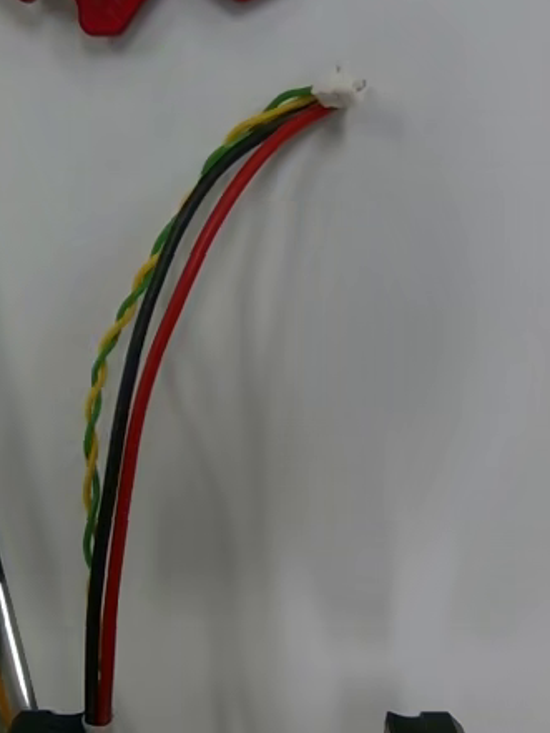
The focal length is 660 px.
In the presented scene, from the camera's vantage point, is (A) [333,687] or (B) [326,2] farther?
(A) [333,687]

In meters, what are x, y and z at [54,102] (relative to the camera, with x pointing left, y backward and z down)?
(0.033, -0.098, -0.039)

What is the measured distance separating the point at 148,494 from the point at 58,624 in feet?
0.108

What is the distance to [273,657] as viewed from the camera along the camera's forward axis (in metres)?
0.118

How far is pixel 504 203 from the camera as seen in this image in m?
0.100

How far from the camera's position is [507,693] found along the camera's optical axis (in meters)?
0.119

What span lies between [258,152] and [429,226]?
28 millimetres

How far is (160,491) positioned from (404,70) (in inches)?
2.96

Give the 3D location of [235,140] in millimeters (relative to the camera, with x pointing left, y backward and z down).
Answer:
(6, -98, -33)

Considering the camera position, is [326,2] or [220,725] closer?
[326,2]

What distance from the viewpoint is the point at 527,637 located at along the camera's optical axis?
117 mm

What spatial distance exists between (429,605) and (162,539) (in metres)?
0.049

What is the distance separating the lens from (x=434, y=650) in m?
0.118

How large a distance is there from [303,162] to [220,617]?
79mm

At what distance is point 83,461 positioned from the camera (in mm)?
110

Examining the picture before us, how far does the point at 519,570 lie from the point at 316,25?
0.304ft

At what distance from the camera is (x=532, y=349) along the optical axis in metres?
0.105

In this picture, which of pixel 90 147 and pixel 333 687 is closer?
pixel 90 147

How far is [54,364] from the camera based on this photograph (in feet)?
0.351

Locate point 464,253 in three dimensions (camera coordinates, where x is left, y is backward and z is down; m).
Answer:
(-0.028, -0.102, -0.017)

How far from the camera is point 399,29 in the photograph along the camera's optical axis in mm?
95
